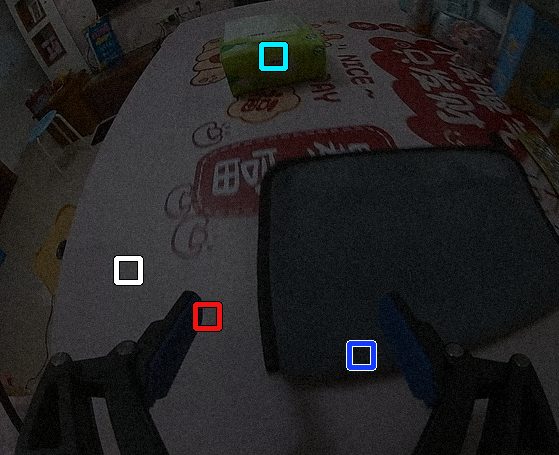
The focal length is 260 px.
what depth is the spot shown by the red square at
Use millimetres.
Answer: 197
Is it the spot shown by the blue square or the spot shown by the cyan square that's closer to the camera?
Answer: spot shown by the blue square
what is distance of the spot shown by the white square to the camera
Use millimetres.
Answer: 227
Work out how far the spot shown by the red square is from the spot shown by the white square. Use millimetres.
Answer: 101
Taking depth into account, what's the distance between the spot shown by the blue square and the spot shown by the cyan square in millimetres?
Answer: 325
